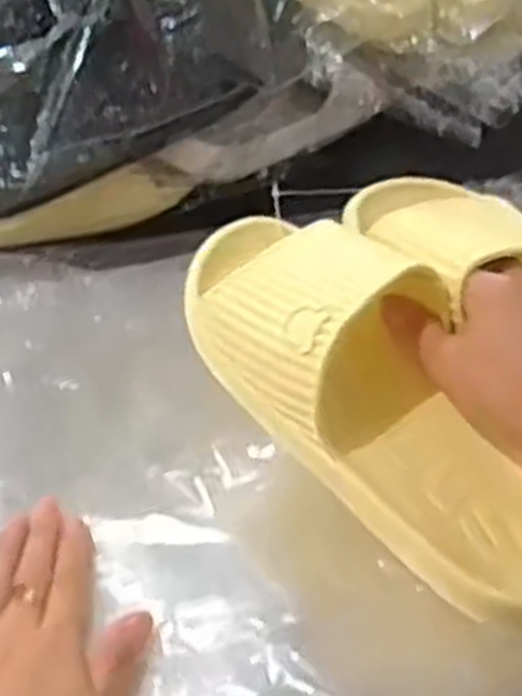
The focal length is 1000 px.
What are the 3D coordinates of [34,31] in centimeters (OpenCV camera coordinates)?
(-14.4, -20.1, 61.9)

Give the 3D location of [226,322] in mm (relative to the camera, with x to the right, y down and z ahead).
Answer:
(-17, -13, 490)

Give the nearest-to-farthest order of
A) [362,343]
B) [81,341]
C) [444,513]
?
[444,513] < [362,343] < [81,341]

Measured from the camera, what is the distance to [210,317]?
499mm

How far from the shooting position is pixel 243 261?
0.520m

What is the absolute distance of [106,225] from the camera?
694mm

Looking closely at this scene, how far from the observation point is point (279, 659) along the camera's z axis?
1.514 ft

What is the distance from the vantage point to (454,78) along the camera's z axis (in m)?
0.676

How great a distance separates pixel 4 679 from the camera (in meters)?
0.427

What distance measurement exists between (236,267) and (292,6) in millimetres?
287

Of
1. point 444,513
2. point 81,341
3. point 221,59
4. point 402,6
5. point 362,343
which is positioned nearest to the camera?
point 444,513

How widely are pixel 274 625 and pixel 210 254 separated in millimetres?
189

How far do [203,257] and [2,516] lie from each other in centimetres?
17.0

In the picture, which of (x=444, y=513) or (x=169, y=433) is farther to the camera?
(x=169, y=433)

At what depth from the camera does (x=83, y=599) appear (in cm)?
48.0

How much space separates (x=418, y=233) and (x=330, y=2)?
0.260 m

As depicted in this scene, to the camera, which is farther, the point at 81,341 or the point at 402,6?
the point at 402,6

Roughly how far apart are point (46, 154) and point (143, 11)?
0.107 meters

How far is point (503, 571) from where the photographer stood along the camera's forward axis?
0.447m

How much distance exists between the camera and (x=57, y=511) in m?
0.518

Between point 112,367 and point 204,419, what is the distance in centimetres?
6.2

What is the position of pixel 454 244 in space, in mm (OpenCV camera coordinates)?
(101, -55, 527)

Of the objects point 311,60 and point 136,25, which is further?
point 311,60
